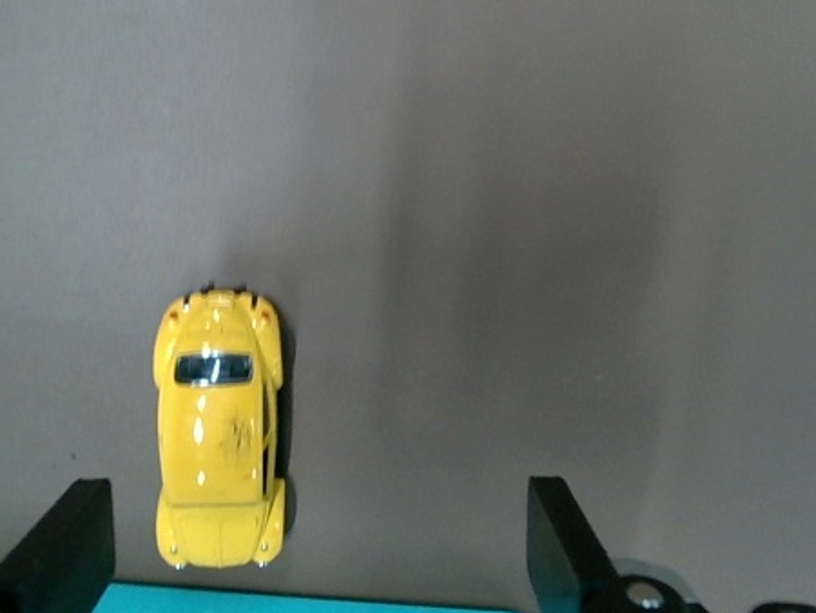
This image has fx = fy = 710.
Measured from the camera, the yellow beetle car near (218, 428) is 23.3 centimetres away.
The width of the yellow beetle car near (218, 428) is 4.3 centimetres.
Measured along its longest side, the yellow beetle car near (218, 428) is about 10.0 centimetres.
